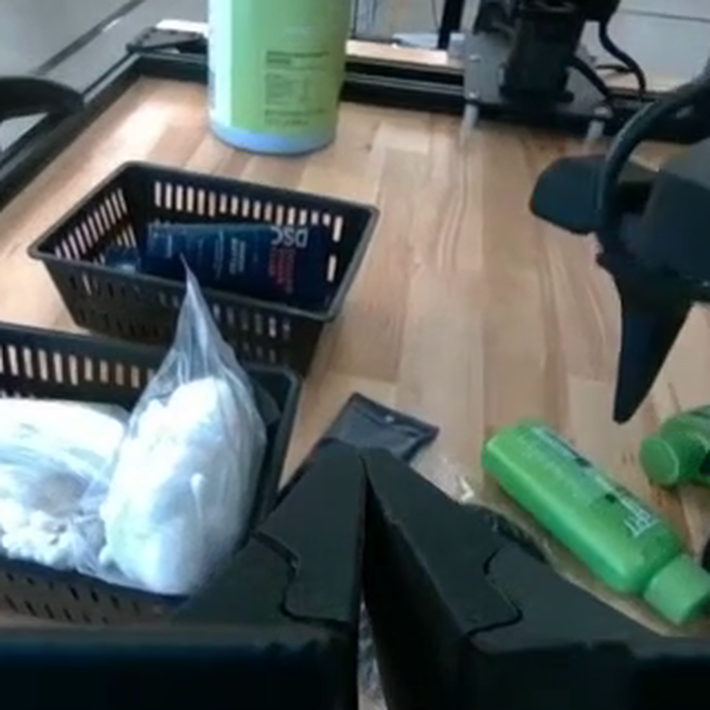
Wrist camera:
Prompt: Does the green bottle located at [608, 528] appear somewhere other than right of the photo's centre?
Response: no

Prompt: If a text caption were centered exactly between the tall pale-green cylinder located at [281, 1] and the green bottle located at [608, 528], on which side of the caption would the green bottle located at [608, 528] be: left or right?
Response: right

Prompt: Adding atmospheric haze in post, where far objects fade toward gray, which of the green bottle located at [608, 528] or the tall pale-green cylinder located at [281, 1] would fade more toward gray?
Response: the tall pale-green cylinder

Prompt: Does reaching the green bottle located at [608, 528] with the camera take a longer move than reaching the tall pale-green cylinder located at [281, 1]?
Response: no

